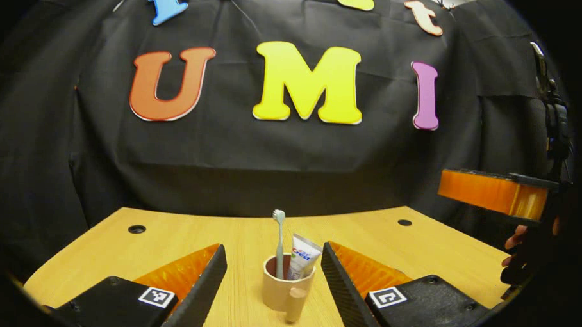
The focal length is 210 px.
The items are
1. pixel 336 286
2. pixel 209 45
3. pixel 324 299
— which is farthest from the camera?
pixel 209 45

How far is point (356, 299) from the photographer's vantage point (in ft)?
0.223

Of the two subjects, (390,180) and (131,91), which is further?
(390,180)

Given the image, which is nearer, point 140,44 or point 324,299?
point 324,299

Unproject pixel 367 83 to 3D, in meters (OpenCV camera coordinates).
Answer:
(0.264, -0.305, 0.615)

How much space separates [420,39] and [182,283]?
3.614 feet

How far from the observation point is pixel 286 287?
0.704 ft

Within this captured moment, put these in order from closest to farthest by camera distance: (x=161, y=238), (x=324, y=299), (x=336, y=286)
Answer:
(x=336, y=286) < (x=324, y=299) < (x=161, y=238)

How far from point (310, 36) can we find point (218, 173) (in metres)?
0.598

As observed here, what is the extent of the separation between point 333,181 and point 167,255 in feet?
1.753

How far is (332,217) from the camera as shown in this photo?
0.628m

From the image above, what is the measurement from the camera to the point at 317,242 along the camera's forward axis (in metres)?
0.460

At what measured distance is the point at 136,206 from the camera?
57.7cm

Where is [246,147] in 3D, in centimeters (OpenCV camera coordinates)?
(-13.2, -5.4, 59.6)

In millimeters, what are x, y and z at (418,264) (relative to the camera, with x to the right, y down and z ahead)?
(290, 254, 338)

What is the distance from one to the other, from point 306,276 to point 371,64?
726 mm

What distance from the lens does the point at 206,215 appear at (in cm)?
61.3

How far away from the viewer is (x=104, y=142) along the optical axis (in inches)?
18.31

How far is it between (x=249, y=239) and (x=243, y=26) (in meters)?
0.744

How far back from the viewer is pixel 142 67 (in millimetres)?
490

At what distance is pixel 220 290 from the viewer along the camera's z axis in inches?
10.44

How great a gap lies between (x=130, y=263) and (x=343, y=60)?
851mm
